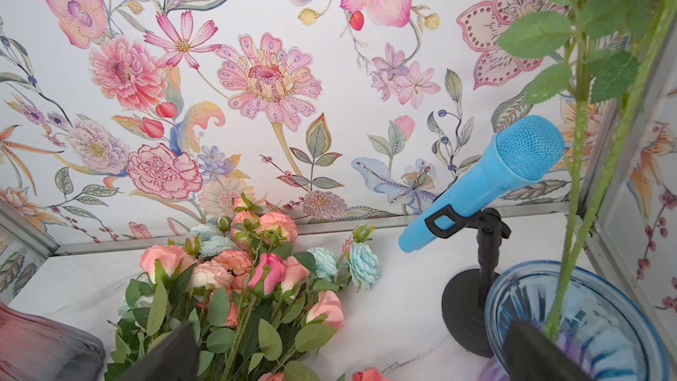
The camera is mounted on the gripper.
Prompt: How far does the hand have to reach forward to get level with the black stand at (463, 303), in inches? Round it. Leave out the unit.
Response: 10

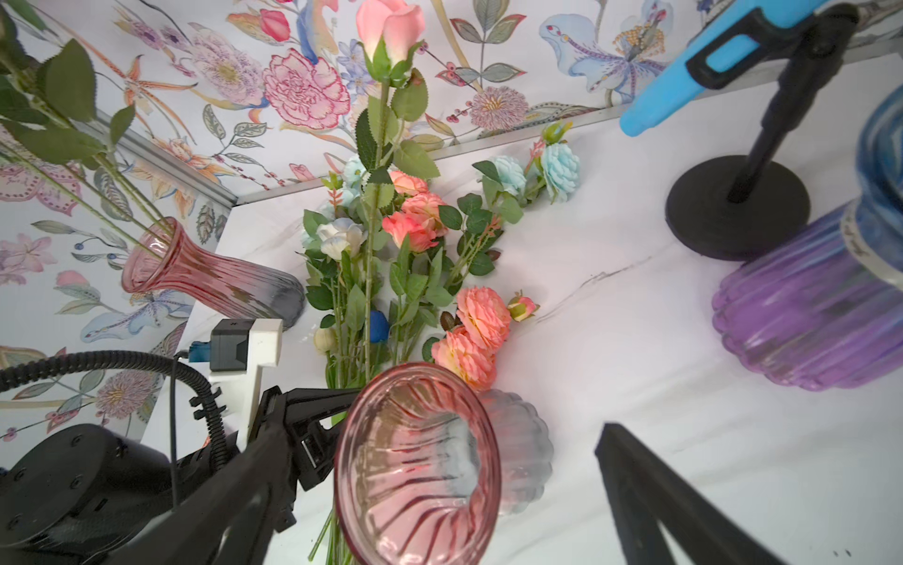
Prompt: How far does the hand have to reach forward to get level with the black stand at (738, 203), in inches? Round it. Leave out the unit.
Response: 10

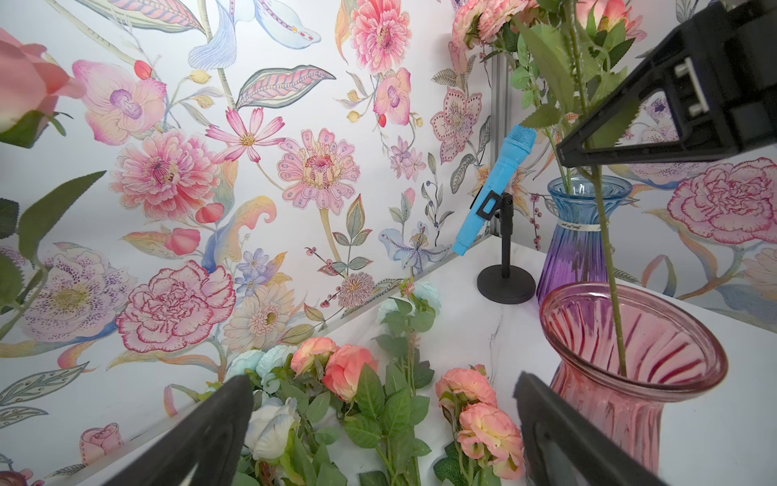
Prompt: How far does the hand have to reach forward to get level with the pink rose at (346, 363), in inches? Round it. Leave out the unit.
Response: 8

